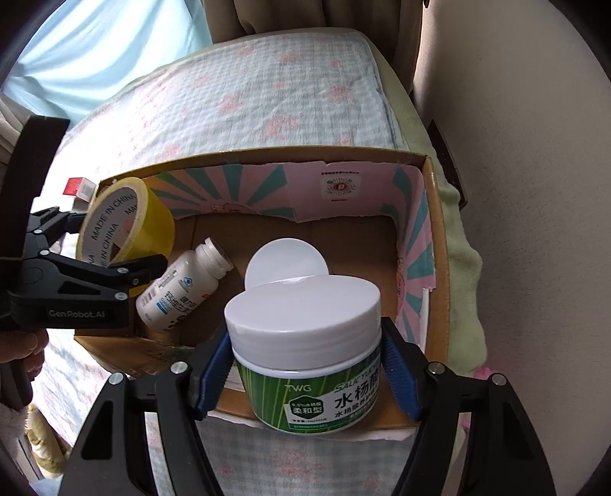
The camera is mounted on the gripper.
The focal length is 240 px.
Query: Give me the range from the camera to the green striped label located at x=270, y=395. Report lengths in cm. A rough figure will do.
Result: 8 cm.
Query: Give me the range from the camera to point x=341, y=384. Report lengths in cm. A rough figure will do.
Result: 8 cm.
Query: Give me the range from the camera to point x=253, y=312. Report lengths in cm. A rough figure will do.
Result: 9 cm.
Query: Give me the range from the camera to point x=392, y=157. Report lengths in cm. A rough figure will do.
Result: 14 cm.
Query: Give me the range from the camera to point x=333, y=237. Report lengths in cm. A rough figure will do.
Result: 22 cm.
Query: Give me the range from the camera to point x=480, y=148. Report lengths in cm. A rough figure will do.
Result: 31 cm.
